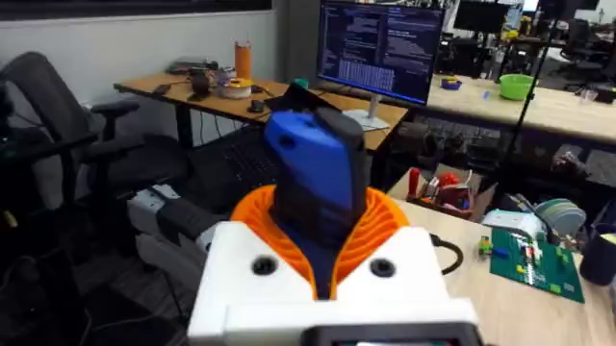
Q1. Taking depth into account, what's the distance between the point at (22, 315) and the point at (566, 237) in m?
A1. 2.07 m

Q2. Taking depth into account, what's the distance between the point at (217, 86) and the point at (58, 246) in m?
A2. 1.17 m

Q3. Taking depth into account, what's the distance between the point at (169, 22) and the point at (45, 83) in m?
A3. 1.07 m

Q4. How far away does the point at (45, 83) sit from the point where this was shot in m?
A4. 1.61 m

